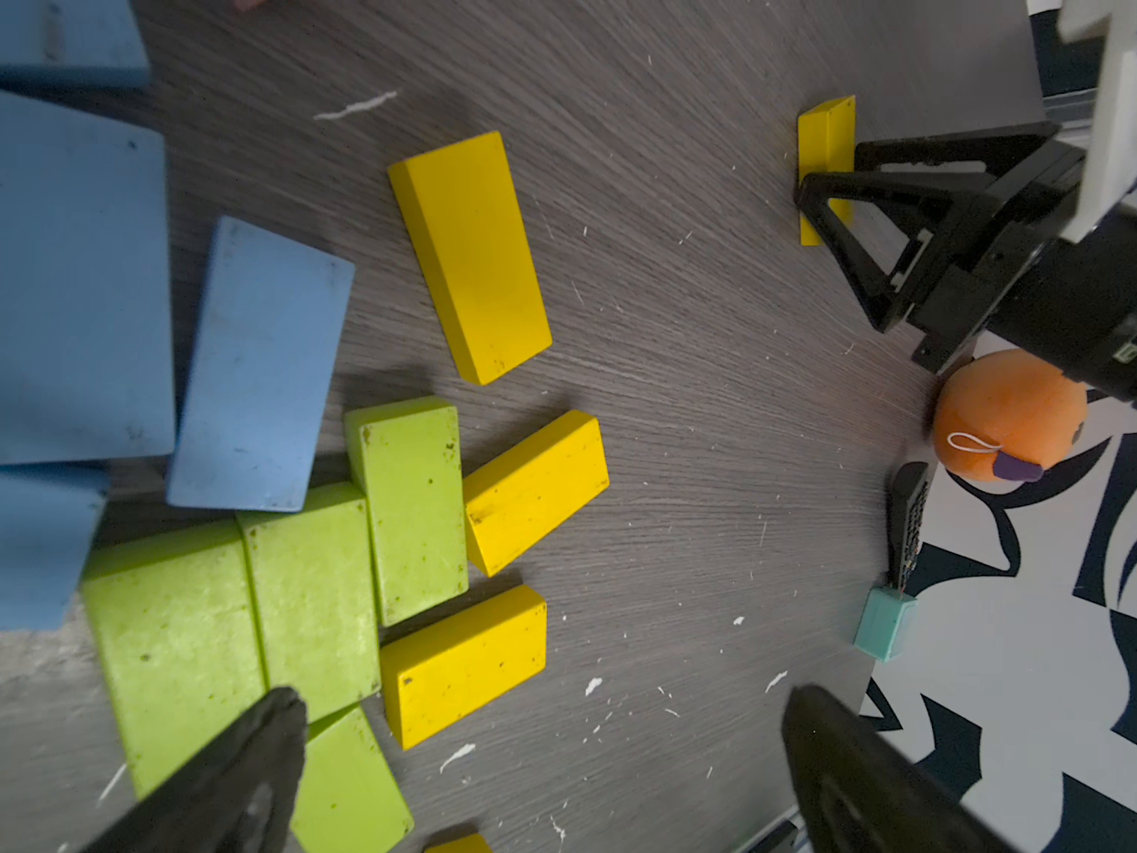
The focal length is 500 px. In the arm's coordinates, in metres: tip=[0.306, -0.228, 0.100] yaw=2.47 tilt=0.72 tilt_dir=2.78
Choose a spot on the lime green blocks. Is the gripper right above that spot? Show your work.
Lime green blocks: at (309, 592)
Where the gripper would land: (382, 567)
Gap right in the picture ≈ -0.021 m
Gap up in the picture ≈ 0.000 m
Picture right, in the arm's axes = (cos(yaw), sin(yaw)) = (cos(2.47), sin(2.47)) = (-0.783, 0.622)
Picture up, in the arm's axes = (-sin(yaw), cos(yaw)) = (-0.622, -0.783)
Move = gap right × picture right + gap up × picture up = -0.021 × (-0.783, 0.622) + 0.000 × (-0.622, -0.783) = (0.016, -0.013) m
Goal = tip + move = (0.306, -0.228) + (0.016, -0.013) = (0.322, -0.241) m
Length of the move = √(0.016² + (-0.013)²) = 0.021 m
Lined up (within 0.02 m)? 0.021 ≥ 0.02, so no
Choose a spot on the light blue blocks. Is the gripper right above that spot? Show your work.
Light blue blocks: at (66, 273)
Where the gripper would land: (382, 567)
Gap right in the picture ≈ -0.055 m
Gap up in the picture ≈ 0.076 m
Picture right, in the arm's axes = (cos(yaw), sin(yaw)) = (cos(2.47), sin(2.47)) = (-0.783, 0.622)
Picture up, in the arm's axes = (-sin(yaw), cos(yaw)) = (-0.622, -0.783)
Move = gap right × picture right + gap up × picture up = -0.055 × (-0.783, 0.622) + 0.076 × (-0.622, -0.783) = (-0.004, -0.094) m
Goal = tip + move = (0.306, -0.228) + (-0.004, -0.094) = (0.302, -0.322) m
Length of the move = √((-0.004)² + (-0.094)²) = 0.094 m
Lined up (within 0.02 m)? 0.094 ≥ 0.02, so no
